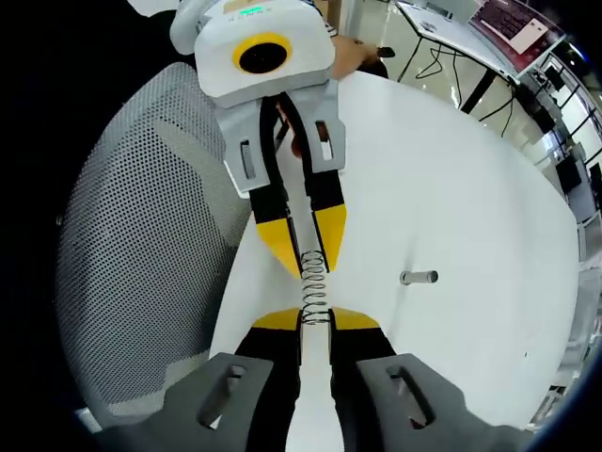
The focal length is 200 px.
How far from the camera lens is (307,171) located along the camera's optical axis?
0.407 ft

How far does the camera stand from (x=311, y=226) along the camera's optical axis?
22.4 centimetres

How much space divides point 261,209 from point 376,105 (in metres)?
0.285

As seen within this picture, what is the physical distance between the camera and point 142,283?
0.135 meters

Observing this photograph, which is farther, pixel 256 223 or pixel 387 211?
pixel 387 211

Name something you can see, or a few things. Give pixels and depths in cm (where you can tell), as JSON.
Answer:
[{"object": "pin", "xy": [419, 277], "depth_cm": 16.2}, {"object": "spring", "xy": [312, 277]}]

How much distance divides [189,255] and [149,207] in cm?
7.1

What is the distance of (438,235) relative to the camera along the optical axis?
21.6 cm

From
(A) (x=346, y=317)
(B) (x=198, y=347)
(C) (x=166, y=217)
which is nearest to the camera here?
(A) (x=346, y=317)

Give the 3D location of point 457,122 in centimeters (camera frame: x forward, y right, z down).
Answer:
(27.6, 29.7, -20.1)

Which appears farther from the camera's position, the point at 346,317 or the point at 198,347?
the point at 198,347

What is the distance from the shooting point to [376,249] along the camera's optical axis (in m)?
0.214

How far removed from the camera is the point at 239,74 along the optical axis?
0.236 ft

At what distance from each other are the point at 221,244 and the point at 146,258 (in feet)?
0.321

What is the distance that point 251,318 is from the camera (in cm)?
19.5

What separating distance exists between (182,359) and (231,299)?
4.82 inches

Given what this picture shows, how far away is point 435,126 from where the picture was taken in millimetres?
270

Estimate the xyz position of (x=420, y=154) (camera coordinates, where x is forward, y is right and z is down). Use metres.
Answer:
(0.251, 0.167, -0.102)
